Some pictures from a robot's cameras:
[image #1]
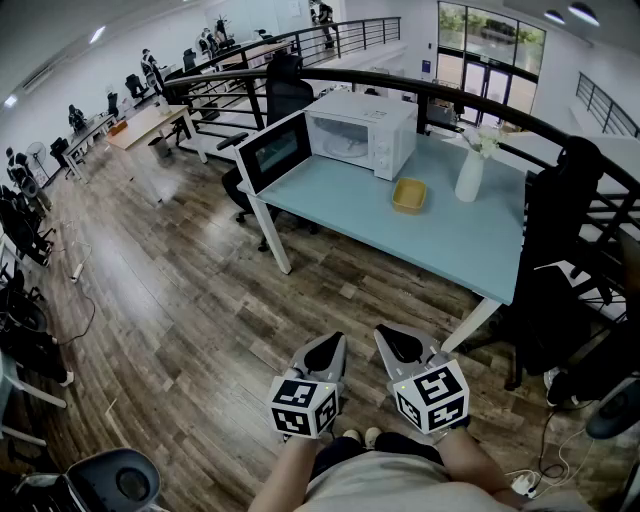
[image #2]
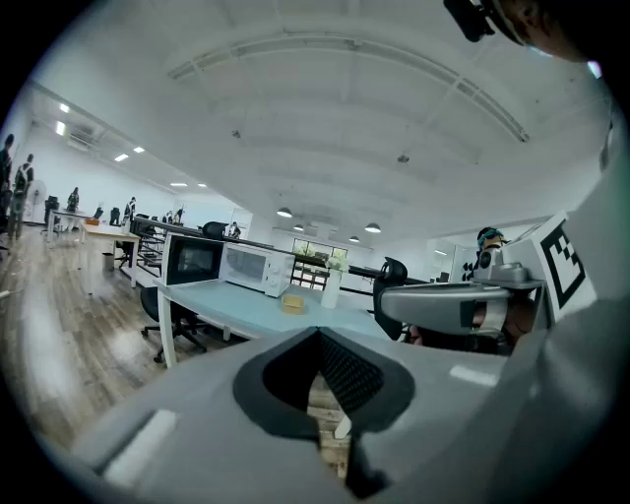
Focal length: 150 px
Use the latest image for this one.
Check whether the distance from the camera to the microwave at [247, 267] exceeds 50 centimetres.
yes
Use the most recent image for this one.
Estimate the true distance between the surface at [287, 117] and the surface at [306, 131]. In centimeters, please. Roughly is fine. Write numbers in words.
forty-four centimetres
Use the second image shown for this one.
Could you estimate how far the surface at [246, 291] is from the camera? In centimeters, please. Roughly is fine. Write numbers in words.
seventy-eight centimetres
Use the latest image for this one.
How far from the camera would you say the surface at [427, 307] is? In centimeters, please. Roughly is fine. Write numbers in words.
nine centimetres
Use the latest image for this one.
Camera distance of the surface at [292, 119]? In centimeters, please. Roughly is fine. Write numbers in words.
two hundred twenty-one centimetres
